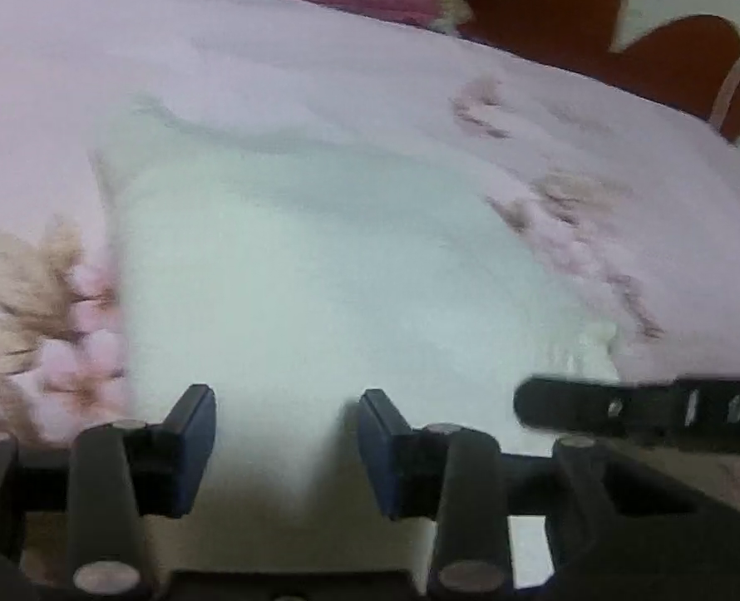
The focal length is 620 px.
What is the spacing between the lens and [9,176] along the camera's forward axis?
21.6cm

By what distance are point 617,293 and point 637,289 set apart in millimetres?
28

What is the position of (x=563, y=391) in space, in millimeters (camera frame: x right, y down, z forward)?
(63, 30, 194)

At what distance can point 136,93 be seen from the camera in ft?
0.948

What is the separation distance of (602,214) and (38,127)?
15.68 inches

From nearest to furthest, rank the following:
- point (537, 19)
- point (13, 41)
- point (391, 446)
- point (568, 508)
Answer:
point (568, 508) → point (391, 446) → point (13, 41) → point (537, 19)

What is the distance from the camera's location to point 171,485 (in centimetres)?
10.5

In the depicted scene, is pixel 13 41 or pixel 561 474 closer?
pixel 561 474

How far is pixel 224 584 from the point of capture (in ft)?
0.203

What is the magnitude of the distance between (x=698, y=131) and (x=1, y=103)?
0.898 meters

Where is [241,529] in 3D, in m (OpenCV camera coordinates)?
(-0.033, 0.062, 0.155)

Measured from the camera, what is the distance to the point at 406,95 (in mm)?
429

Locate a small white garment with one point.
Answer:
(307, 263)

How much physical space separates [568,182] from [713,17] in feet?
2.689

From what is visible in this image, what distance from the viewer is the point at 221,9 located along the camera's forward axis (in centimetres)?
39.0

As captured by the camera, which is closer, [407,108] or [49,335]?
[49,335]

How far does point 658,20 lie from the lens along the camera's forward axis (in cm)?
105.9

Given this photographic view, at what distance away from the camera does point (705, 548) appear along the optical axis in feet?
0.215
